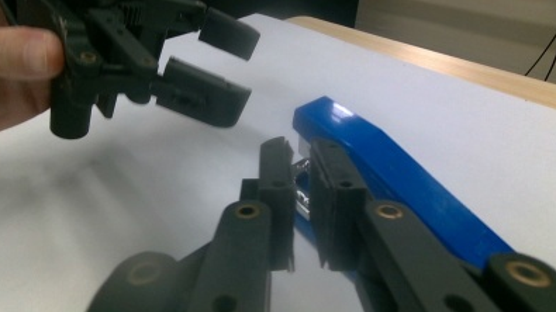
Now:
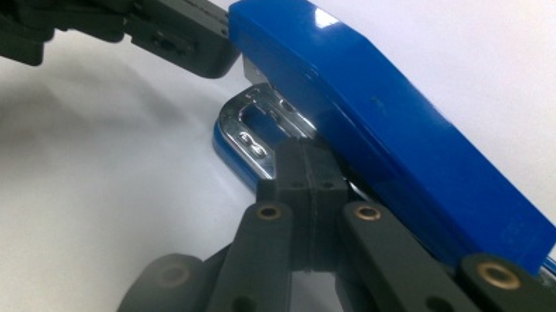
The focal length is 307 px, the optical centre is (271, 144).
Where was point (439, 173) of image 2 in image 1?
[431, 209]
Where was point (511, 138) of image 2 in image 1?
[498, 202]
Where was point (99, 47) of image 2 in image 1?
[183, 130]
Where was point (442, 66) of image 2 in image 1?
[442, 149]
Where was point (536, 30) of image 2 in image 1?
[514, 124]
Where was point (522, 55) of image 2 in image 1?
[504, 142]
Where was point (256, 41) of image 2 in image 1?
[312, 129]
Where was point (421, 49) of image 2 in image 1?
[425, 137]
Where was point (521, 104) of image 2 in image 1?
[505, 178]
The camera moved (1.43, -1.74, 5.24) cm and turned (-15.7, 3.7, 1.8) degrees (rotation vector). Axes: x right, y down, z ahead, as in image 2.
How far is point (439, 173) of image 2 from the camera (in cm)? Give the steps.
Same point in image 1: (431, 209)
Lens distortion: small
Corrected for the turn = (431, 209) rotated by (15.7, -3.7, -1.8) degrees = (405, 119)
Shift in y = 119 - 173 = -54 px
Pixels from centre = 119 - 144 = -25 px
Depth = (focal length * move down - pixels from centre * move ahead) / shift = (307 * (-1.74) - (-25) * 5.24) / (-54) = (-534.18 - (-131)) / (-54) = -403.18 / (-54) = 7.5 cm
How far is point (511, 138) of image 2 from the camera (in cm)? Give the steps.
Same point in image 1: (498, 202)
Lens distortion: small
Corrected for the turn = (498, 202) rotated by (15.7, -3.7, -1.8) degrees = (467, 110)
Shift in x = 467 - 511 = -44 px
Pixels from centre = 467 - 271 = 196 px
Depth = (focal length * move right - pixels from centre * move ahead) / shift = (307 * 1.43 - 196 * 5.24) / (-44) = (439.01 - 1027.04) / (-44) = -588.03 / (-44) = 13.4 cm
